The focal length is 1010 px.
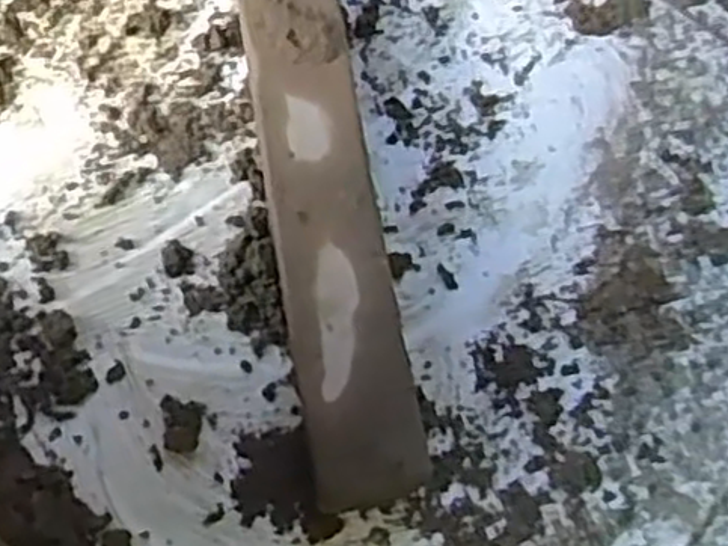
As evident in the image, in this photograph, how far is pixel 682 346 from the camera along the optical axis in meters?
0.563

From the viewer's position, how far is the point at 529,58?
0.605m

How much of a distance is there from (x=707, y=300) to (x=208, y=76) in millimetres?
311

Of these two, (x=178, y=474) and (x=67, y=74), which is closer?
(x=178, y=474)

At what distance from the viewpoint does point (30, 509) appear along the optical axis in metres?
0.516

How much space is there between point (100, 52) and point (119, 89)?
0.029 meters

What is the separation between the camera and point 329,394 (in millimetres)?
509

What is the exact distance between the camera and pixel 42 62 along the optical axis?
591 millimetres

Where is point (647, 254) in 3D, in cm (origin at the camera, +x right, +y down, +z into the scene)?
(15.9, -1.1, 57.6)

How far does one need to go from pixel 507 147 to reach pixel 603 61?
0.083m

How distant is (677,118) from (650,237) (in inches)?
3.00

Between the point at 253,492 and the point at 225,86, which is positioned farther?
the point at 225,86

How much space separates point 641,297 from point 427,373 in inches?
4.98

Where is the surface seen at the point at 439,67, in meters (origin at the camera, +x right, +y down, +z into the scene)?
(0.045, -0.122, 0.598)

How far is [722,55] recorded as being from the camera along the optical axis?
0.609 m

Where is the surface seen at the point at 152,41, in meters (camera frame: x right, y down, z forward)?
(-0.127, -0.139, 0.597)

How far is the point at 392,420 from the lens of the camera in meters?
0.508

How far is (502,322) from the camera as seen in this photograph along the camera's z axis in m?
0.562

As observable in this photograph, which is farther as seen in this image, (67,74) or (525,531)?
(67,74)

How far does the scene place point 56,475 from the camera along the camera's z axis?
53.0cm

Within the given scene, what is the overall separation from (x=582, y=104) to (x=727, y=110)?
8.6 cm
